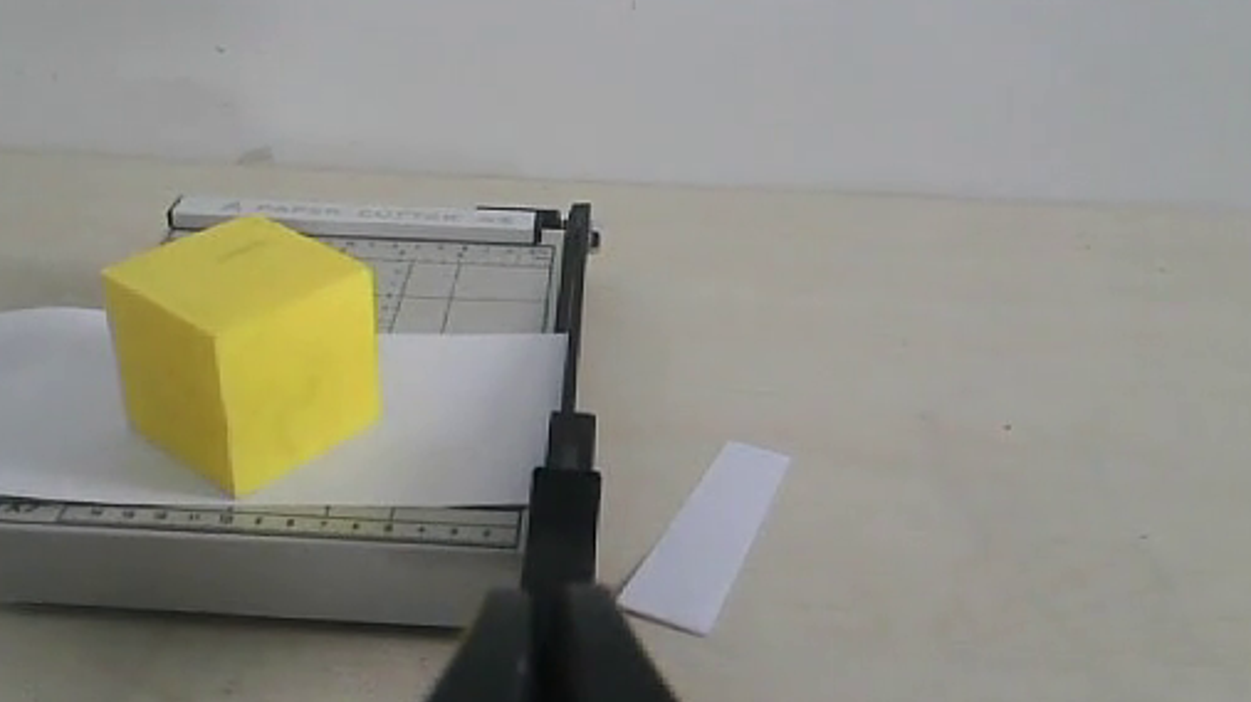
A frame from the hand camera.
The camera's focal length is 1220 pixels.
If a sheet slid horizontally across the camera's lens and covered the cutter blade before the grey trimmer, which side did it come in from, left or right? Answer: right
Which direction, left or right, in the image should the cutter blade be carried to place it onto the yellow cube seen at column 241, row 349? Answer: left
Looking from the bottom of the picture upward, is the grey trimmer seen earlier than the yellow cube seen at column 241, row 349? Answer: yes
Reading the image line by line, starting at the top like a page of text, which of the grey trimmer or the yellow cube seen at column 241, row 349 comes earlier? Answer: the yellow cube
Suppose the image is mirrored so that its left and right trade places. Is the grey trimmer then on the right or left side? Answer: right
